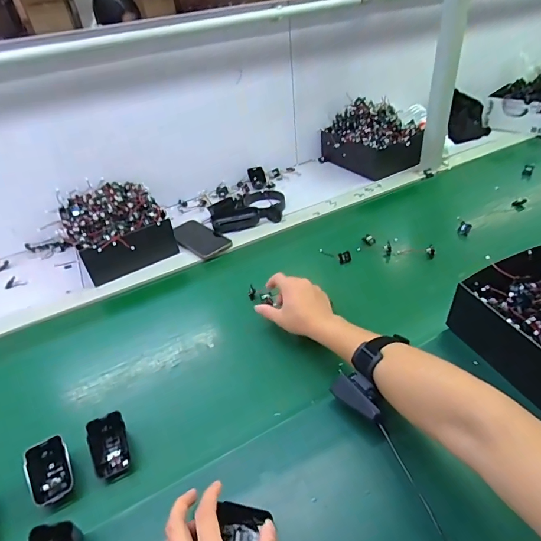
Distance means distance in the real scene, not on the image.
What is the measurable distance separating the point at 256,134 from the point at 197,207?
0.257 metres

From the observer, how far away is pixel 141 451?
1.757ft

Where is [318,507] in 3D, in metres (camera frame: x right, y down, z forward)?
(0.053, 0.259, 0.420)

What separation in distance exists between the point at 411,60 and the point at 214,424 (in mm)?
970

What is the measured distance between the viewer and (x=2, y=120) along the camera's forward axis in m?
0.776

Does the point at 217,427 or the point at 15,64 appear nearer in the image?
the point at 217,427

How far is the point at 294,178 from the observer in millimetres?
1074

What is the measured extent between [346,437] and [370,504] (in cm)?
6.9

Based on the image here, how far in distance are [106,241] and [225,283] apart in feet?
0.833

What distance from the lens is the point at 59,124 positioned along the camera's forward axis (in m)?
0.813

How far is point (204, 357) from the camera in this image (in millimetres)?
597

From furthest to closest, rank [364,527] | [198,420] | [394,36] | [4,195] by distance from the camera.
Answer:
[394,36]
[4,195]
[198,420]
[364,527]

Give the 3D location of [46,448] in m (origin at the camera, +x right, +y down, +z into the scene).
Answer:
(-0.267, 0.212, 0.458)

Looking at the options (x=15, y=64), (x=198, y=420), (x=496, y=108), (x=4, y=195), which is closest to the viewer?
(x=198, y=420)

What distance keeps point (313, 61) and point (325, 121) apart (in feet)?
0.538

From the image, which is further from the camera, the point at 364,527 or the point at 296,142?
the point at 296,142

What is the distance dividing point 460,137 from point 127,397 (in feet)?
4.121

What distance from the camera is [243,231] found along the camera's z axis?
2.813ft

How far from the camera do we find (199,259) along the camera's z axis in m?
0.797

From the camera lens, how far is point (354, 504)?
0.415m

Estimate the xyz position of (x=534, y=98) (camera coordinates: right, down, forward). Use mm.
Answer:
(811, -527, 1178)

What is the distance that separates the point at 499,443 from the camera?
0.325m
